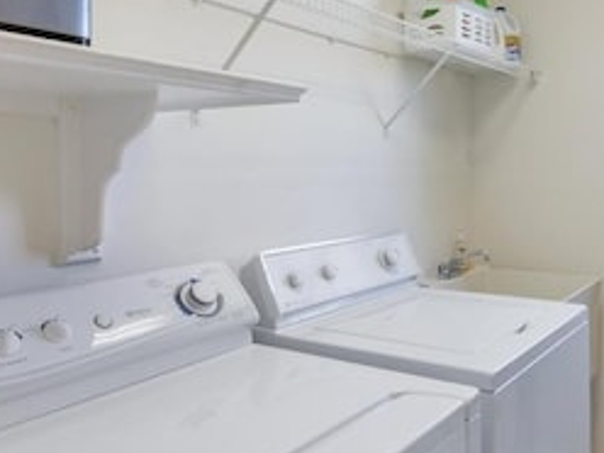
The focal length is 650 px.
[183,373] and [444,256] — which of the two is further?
[444,256]

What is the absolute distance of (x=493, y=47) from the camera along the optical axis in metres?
2.31

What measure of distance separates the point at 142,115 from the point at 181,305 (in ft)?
1.31

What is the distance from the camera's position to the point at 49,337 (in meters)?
1.21

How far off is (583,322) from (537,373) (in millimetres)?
350

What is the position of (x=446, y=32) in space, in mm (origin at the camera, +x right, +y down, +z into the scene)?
(498, -655, 2106)

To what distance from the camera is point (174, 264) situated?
5.30 feet

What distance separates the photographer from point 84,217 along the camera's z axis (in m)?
1.40

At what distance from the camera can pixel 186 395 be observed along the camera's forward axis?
1.24 metres

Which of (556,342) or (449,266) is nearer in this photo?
(556,342)

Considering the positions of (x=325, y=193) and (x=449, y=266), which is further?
(x=449, y=266)

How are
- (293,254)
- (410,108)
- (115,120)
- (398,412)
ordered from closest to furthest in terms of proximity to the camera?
(398,412)
(115,120)
(293,254)
(410,108)

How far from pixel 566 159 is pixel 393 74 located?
2.68ft

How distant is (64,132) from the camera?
139 cm

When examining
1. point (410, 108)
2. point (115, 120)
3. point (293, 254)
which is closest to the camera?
point (115, 120)

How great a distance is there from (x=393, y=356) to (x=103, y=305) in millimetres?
563

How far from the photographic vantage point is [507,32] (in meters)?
2.44

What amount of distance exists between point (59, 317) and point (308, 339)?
1.75 ft

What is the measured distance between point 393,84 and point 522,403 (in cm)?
133

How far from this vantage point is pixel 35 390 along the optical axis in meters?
1.17

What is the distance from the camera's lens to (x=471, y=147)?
9.10 feet

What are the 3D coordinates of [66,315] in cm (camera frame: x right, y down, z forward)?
(-39, 15, 126)

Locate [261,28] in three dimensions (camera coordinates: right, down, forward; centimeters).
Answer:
(-9, -54, 181)
